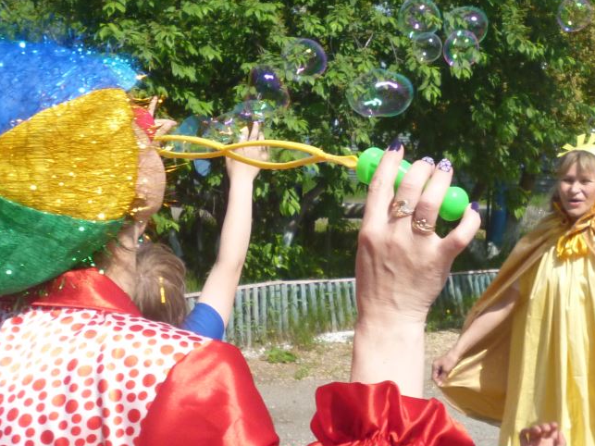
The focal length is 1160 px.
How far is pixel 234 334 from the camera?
9486 mm

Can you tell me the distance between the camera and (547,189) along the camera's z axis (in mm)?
27882

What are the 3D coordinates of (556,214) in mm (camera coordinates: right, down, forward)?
(1102, -37, 4844)

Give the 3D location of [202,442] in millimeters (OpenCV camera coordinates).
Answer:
(-100, 236, 1275)

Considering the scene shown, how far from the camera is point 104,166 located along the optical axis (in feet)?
4.73

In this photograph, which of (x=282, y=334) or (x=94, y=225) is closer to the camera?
(x=94, y=225)

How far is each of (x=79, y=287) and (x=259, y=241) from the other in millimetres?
9745

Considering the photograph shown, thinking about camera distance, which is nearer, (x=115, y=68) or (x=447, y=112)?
(x=115, y=68)

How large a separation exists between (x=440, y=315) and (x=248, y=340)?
104 inches

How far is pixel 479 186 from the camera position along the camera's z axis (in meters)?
13.3

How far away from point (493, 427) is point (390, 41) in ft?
11.2

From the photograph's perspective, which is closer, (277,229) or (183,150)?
(183,150)

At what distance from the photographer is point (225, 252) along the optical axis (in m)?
2.41

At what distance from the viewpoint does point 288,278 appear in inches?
464

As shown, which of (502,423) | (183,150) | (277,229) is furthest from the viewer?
(277,229)

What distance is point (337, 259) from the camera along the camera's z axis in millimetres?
13107

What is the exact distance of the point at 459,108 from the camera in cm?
1143

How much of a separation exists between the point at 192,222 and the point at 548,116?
379 centimetres

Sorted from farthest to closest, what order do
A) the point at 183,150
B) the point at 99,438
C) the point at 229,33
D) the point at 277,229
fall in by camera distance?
the point at 277,229 > the point at 229,33 > the point at 183,150 > the point at 99,438

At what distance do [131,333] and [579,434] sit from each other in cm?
364

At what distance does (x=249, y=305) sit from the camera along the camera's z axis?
965 cm

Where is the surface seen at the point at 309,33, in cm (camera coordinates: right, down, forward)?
(11, -160, 979)

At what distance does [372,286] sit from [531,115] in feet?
33.0
